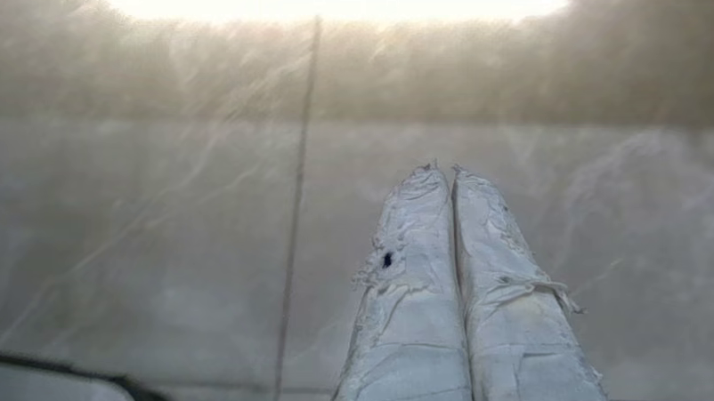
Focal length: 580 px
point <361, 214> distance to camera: 57.3 cm
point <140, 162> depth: 63.1 cm
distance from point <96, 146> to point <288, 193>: 22.4 cm
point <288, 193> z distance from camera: 59.1 cm
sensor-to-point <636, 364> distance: 50.3 cm
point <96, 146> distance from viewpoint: 64.7 cm
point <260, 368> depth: 52.6 cm
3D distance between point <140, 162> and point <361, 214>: 24.6 cm
